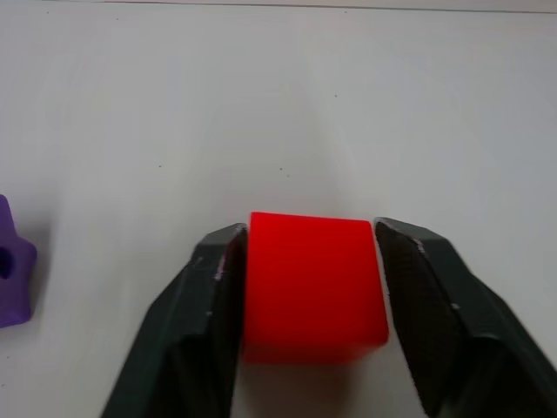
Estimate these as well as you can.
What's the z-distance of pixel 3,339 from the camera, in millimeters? Its depth is about 91 millimeters.
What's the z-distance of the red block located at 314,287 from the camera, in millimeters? Its depth is about 81 millimeters.
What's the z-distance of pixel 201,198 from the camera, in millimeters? Its depth is about 122 millimeters.
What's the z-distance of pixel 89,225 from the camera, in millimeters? Its depth is about 113 millimeters.
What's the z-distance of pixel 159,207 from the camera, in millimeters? Its depth is about 119 millimeters.
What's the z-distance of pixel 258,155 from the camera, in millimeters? Its depth is about 135 millimeters.
